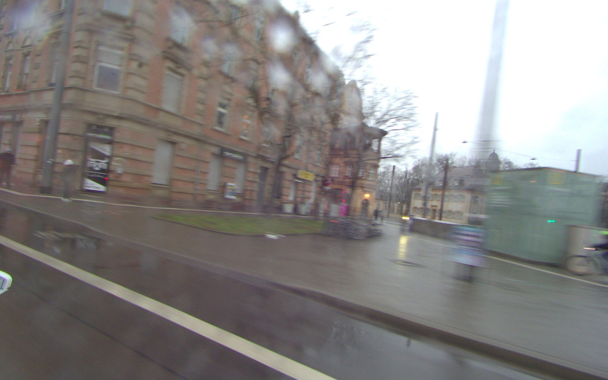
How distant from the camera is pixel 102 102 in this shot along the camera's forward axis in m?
14.7

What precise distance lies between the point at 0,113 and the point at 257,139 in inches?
611

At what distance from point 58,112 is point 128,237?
9656 millimetres

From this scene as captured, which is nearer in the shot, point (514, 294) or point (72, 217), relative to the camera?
point (514, 294)

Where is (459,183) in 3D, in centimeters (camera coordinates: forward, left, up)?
(6231, -3068, 287)

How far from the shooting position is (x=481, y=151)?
7.34 meters

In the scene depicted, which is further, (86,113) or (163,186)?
(163,186)

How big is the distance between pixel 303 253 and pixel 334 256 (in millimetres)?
838

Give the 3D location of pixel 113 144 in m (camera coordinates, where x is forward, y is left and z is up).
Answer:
(15.02, 9.22, 2.50)

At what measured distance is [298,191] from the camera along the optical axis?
30.5 meters

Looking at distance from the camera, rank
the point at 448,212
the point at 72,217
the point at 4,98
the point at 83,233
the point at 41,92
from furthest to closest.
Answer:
the point at 448,212, the point at 4,98, the point at 41,92, the point at 72,217, the point at 83,233

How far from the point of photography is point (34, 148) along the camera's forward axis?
1602cm

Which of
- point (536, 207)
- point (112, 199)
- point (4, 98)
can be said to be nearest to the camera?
point (536, 207)

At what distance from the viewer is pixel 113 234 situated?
7993 mm

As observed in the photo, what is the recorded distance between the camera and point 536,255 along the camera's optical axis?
13.5 meters

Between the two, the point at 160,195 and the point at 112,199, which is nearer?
the point at 112,199

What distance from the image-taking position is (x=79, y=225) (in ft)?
27.5

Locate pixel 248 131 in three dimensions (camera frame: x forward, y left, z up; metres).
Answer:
(23.69, 4.31, 4.87)

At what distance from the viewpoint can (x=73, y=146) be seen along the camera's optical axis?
47.4 ft

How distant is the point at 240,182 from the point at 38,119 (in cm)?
1174

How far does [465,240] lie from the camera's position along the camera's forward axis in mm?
7329

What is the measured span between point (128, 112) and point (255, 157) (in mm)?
10094

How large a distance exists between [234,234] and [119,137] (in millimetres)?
9133
